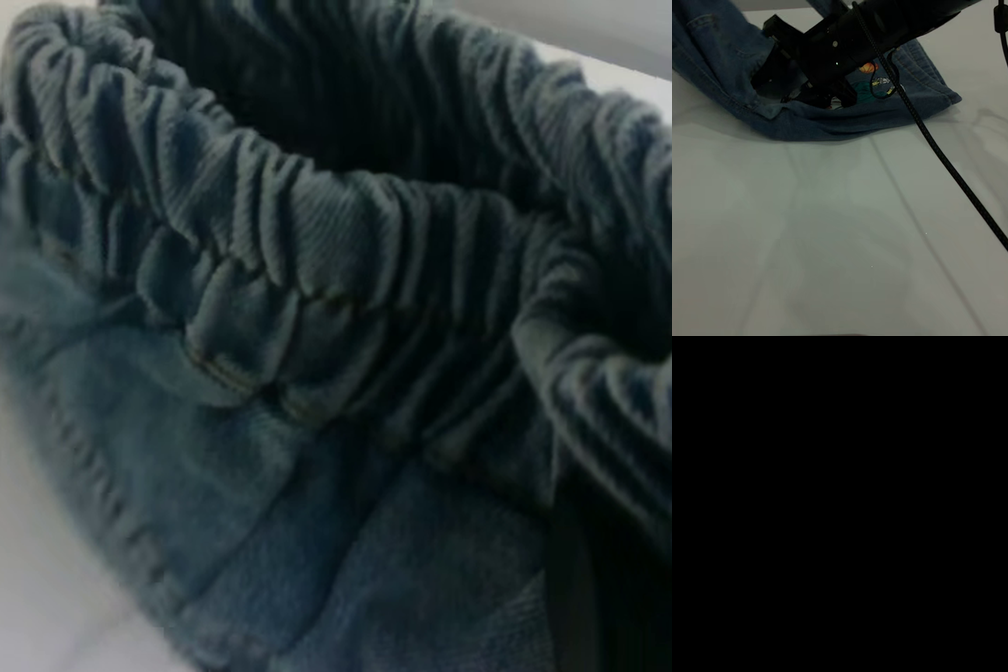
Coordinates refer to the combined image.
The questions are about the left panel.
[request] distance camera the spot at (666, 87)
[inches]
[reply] 27.7
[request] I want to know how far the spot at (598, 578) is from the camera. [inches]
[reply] 3.9
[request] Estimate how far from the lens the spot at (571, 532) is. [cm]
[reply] 11.5
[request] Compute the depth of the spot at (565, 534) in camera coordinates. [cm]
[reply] 11.8
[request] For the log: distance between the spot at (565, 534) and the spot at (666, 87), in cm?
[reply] 67.0
